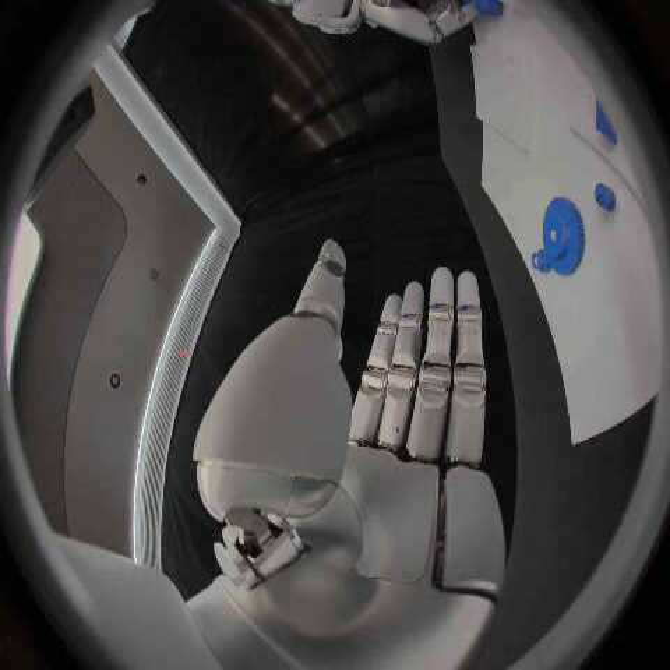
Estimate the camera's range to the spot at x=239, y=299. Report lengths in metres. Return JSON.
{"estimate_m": 1.27}
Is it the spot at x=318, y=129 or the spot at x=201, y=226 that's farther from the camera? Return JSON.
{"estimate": "spot at x=201, y=226"}
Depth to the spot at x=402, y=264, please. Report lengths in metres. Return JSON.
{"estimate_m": 0.71}
